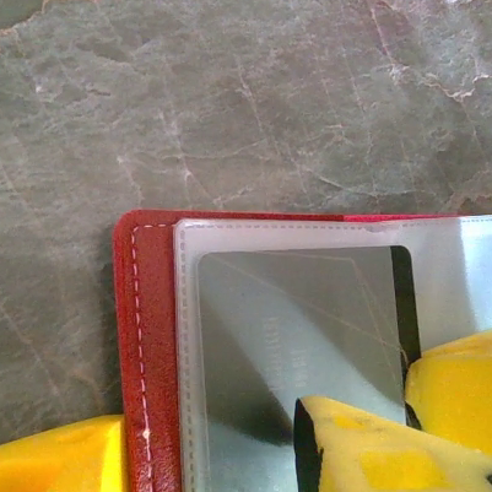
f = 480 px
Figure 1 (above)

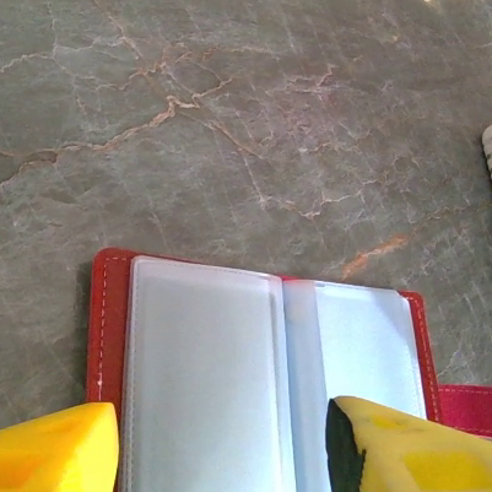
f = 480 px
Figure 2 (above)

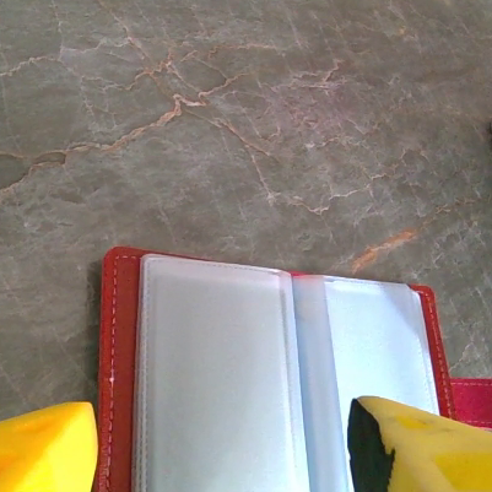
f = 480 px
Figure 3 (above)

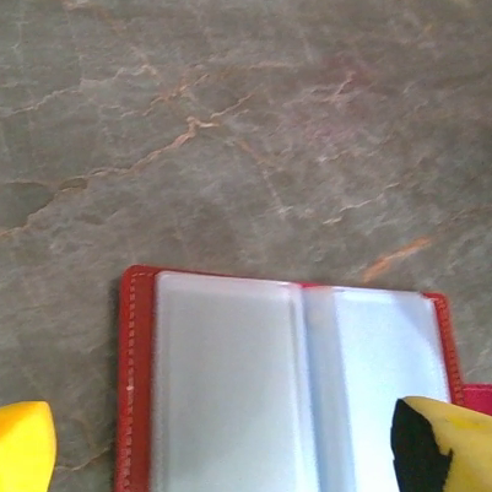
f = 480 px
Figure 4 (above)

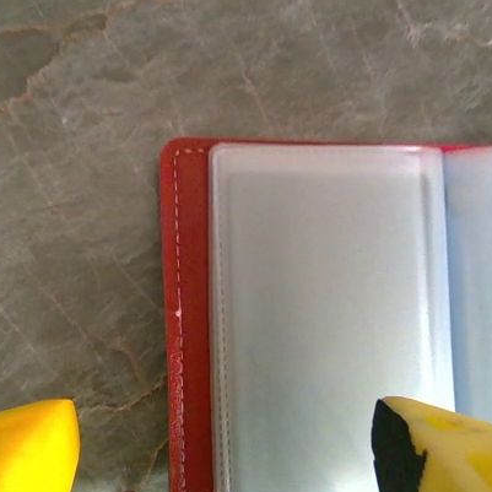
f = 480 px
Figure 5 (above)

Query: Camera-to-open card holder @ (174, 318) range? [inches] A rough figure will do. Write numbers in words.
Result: Four inches
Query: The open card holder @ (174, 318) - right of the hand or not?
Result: No
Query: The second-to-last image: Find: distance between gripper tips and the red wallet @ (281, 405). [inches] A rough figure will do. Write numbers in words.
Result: Three inches
